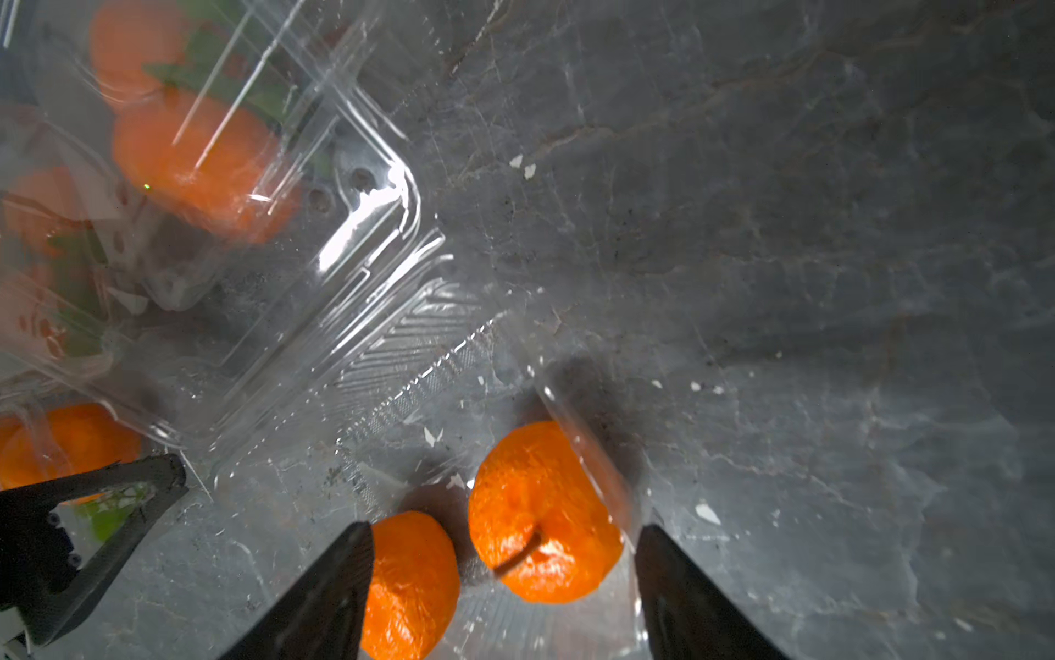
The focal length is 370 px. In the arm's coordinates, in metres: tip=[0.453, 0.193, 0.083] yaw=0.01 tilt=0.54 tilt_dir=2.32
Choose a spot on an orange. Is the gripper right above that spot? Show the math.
Orange: pixel (533, 496)
Going straight down, the gripper lands at: (549, 479)
Offset right in the picture ≈ -0.005 m
Offset up in the picture ≈ -0.005 m
Picture right, in the arm's axes = (cos(yaw), sin(yaw)) = (cos(0.01), sin(0.01)) = (1.000, 0.010)
Picture up, in the arm's axes = (-sin(yaw), cos(yaw)) = (-0.010, 1.000)
Move = offset right × picture right + offset up × picture up = -0.005 × (1.000, 0.010) + (-0.005) × (-0.010, 1.000) = (-0.005, -0.005) m
Target = tip + move = (0.453, 0.193) + (-0.005, -0.005) = (0.448, 0.188) m
Distance to move = √((-0.005)² + (-0.005)²) = 0.007 m
Lined up (within 0.02 m)? 0.007 < 0.02, so yes
